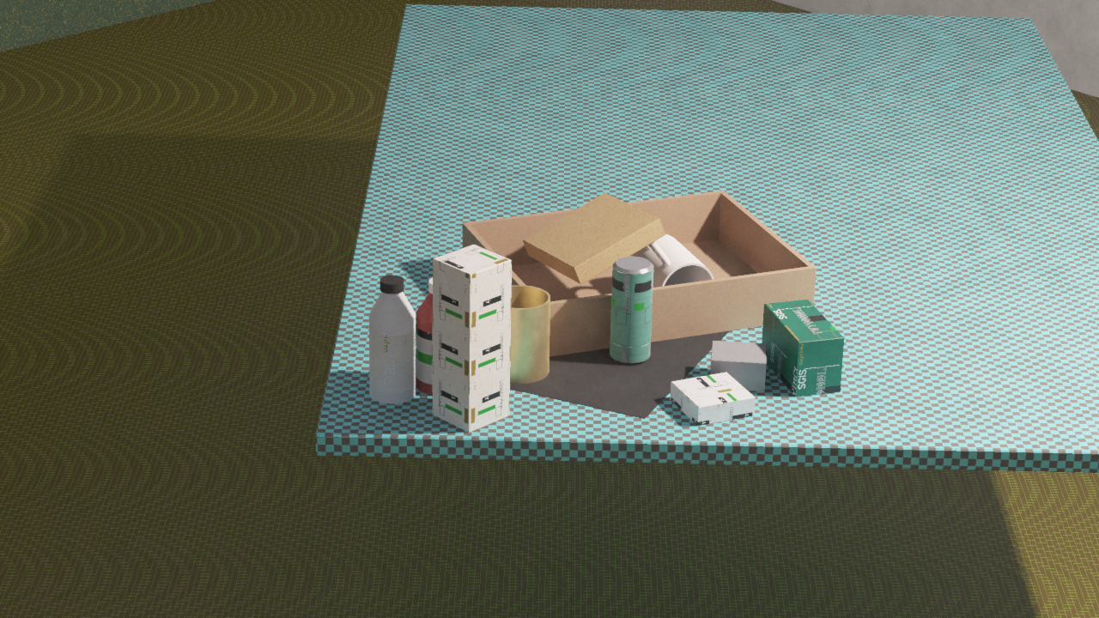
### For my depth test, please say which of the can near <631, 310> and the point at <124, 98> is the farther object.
point at <124, 98>

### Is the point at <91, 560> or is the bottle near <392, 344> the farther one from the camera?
point at <91, 560>

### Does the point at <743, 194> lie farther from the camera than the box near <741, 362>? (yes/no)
yes

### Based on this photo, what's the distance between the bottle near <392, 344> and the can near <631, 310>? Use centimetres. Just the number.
32

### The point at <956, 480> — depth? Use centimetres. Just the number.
440

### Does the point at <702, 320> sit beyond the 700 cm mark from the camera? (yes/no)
no

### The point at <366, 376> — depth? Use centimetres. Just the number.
321

